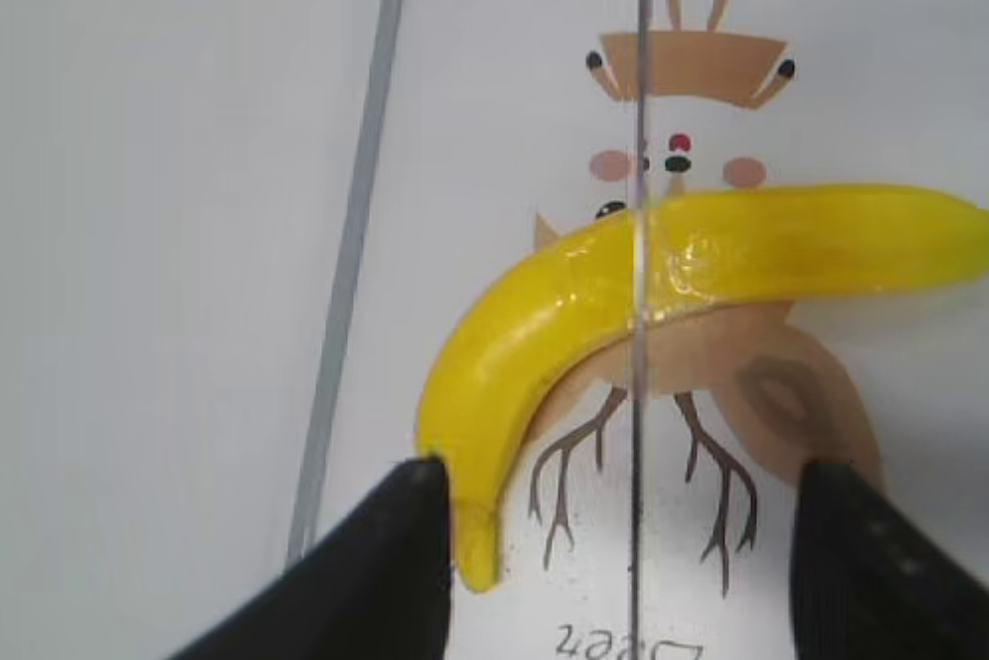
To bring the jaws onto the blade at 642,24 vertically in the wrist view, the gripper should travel 4 centimeters up.
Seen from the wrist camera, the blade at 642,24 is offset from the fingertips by 1 centimeter to the right.
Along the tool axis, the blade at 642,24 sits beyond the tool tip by 23 centimeters.
